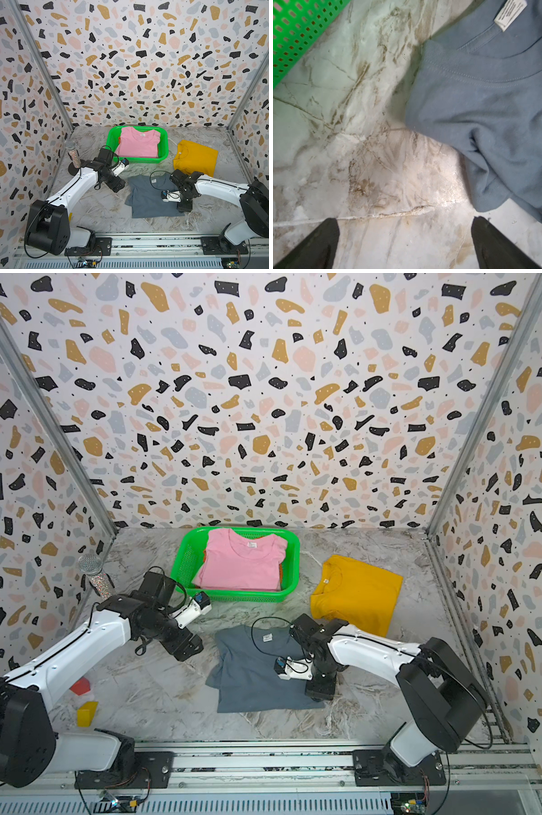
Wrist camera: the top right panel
fingertips to the grey t-shirt at pixel <520, 104> along approach axis - 0.10 m
the grey t-shirt at pixel <520, 104> left-right relation to gripper - right
the grey t-shirt at pixel <520, 104> vert. offset from the gripper's centerline, wrist cam - up 0.05 m
